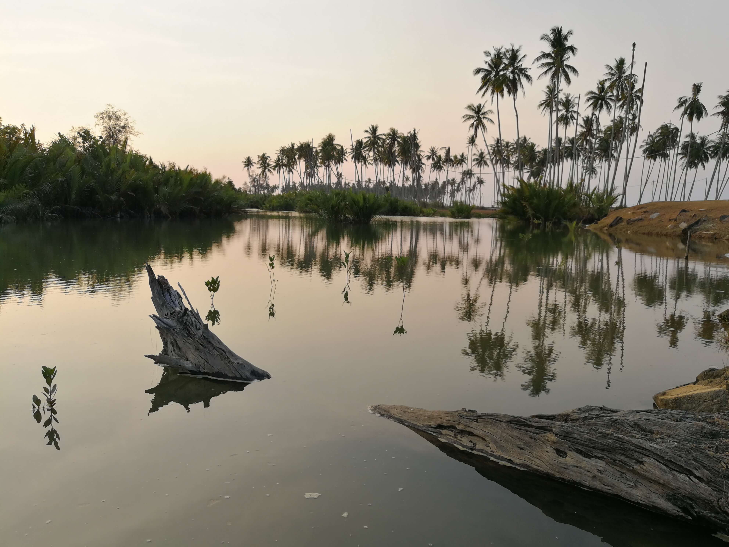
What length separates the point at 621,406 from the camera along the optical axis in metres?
3.65

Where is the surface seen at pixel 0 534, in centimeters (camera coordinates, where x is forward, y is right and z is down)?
(210, -149, 107)

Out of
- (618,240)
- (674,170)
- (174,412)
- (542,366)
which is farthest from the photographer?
(674,170)

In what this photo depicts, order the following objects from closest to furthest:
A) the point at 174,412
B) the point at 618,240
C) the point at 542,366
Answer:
1. the point at 174,412
2. the point at 542,366
3. the point at 618,240

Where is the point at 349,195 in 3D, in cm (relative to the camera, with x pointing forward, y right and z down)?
(2456, -71, -375)

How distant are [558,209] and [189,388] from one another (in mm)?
27031

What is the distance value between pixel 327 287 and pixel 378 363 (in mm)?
3684

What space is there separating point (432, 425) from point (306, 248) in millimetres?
10906

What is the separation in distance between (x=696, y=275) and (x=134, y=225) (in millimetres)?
17566

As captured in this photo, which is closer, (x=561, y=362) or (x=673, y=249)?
(x=561, y=362)

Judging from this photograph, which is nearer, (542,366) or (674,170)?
(542,366)

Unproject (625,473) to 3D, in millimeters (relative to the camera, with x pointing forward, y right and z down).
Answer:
(2588, 1316, 1009)

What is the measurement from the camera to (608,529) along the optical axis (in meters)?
2.37

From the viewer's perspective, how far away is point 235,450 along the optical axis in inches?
112

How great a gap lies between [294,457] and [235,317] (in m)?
3.22

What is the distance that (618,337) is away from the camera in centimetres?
544

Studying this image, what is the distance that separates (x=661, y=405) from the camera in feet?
11.7

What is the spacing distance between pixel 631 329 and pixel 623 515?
3817 millimetres

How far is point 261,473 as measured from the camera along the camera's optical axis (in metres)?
2.62

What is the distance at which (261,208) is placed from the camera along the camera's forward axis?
55656 millimetres

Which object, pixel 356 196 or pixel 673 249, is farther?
pixel 356 196

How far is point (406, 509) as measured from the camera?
2396 millimetres

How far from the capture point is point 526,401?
368cm
